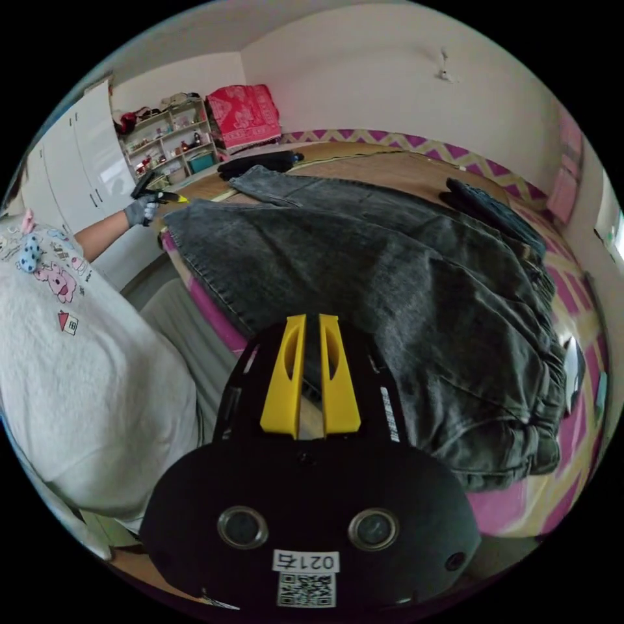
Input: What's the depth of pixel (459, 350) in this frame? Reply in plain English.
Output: 218 millimetres from the camera.
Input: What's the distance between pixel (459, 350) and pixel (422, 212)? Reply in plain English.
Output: approx 433 millimetres
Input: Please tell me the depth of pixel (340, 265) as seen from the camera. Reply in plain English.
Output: I'd estimate 332 millimetres.
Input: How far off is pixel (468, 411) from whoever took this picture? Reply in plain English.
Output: About 174 millimetres.
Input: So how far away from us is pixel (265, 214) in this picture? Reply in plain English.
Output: Around 496 millimetres.
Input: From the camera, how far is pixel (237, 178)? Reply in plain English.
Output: I'd estimate 780 millimetres.
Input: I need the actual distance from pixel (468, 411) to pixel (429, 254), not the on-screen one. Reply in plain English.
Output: It comes to 274 millimetres.
